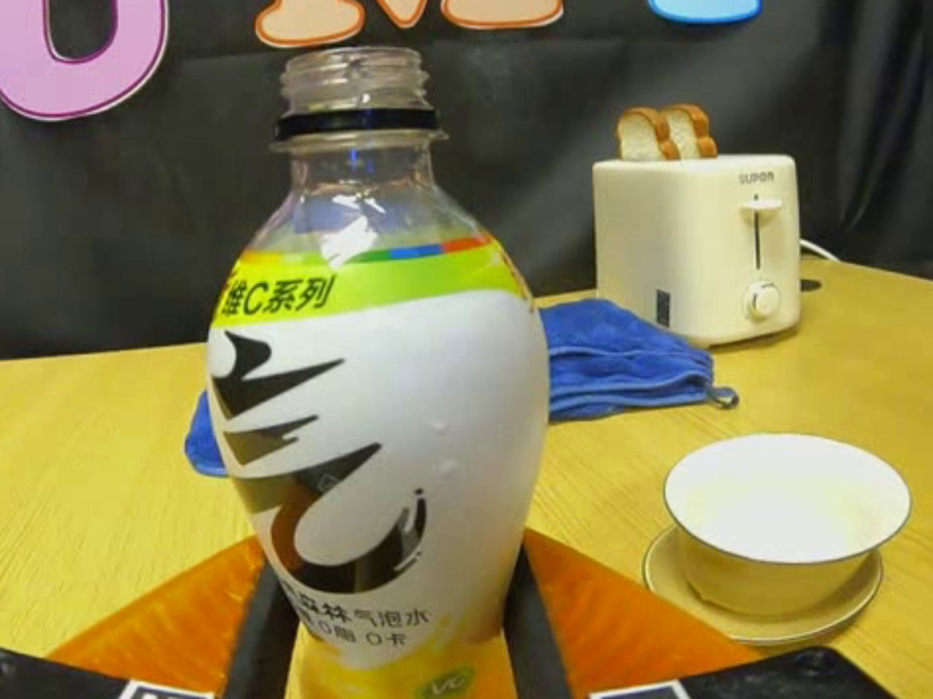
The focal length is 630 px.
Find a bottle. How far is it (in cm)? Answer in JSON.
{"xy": [380, 381], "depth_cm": 8.4}
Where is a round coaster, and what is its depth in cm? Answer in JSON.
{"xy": [662, 571], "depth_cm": 18.2}
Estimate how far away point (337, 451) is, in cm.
8.5
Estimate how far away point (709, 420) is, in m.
0.32
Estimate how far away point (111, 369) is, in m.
0.55
